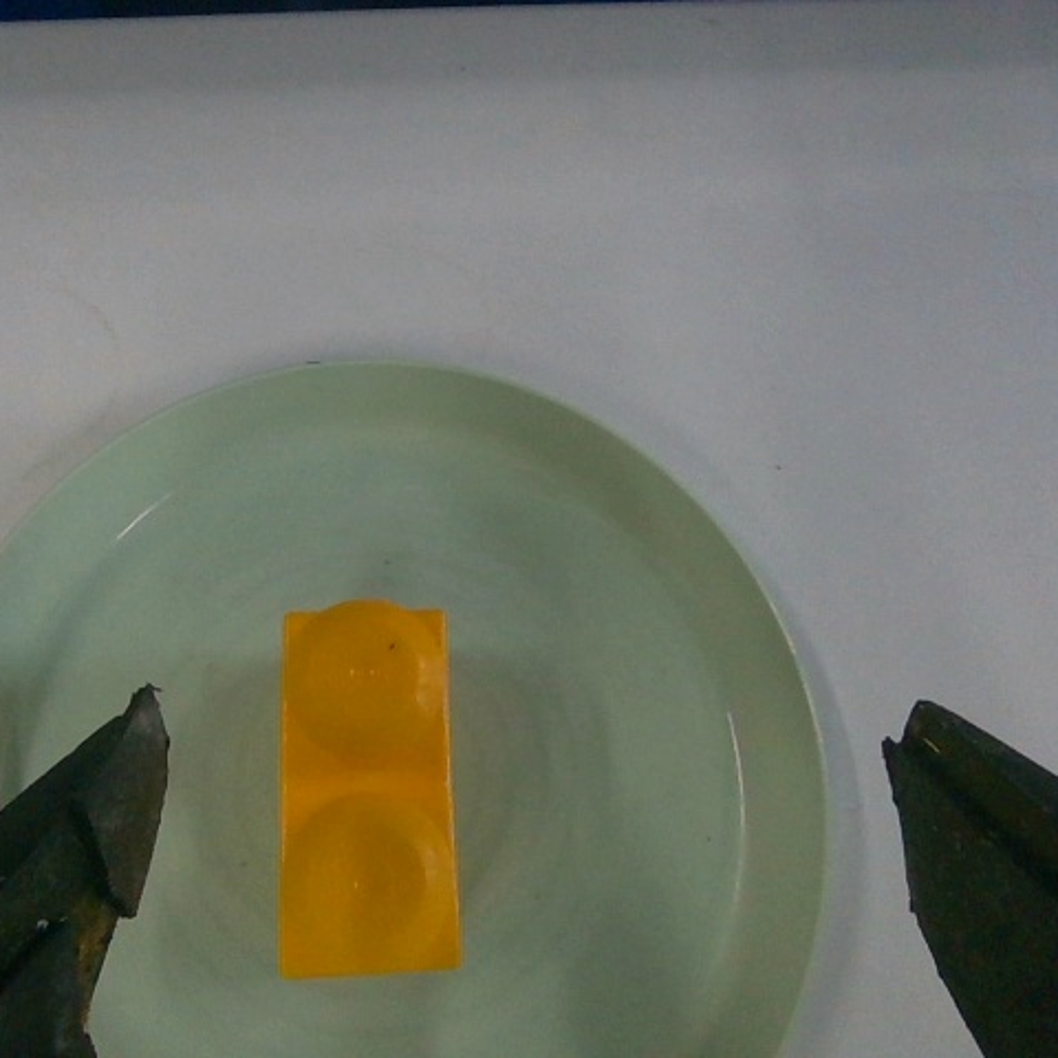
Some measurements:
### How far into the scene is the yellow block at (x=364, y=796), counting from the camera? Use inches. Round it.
5

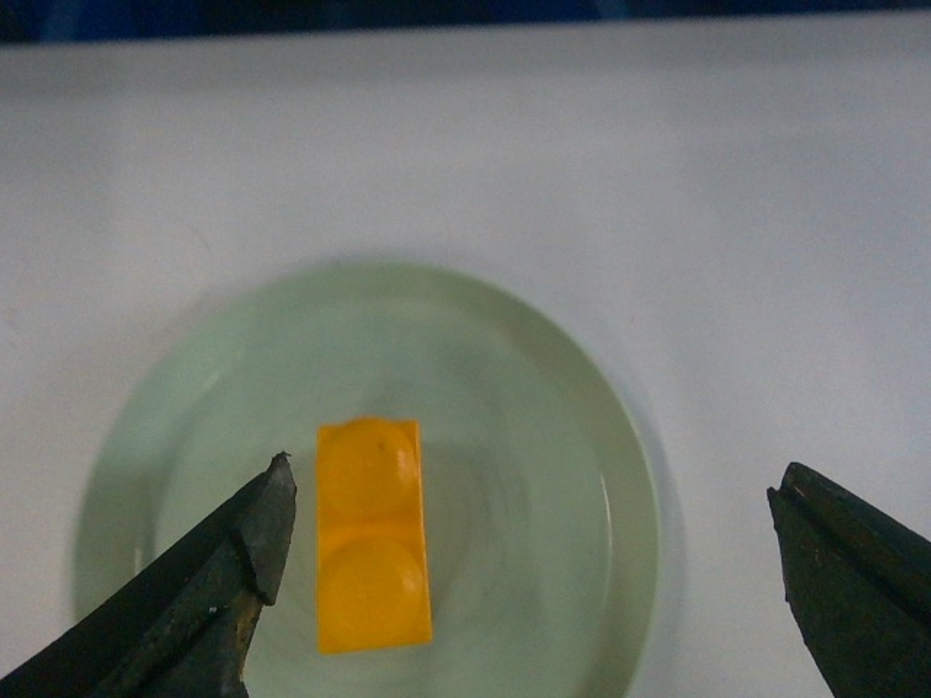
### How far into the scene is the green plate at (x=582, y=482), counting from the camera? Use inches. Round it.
8

